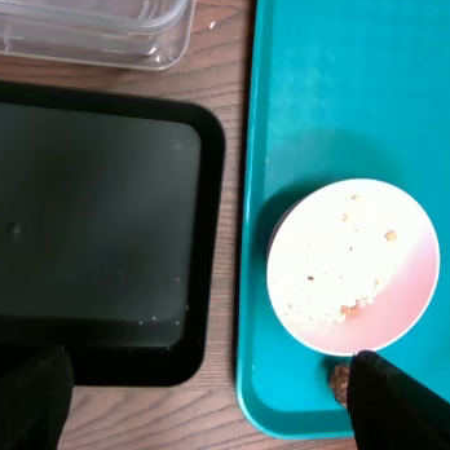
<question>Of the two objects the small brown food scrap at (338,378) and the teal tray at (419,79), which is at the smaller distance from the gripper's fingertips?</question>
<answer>The small brown food scrap</answer>
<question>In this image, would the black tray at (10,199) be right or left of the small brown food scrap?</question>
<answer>Left</answer>
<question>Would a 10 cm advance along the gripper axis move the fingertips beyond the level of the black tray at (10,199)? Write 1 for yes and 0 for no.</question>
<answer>0</answer>
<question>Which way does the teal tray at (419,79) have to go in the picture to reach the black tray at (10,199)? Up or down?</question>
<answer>Down</answer>
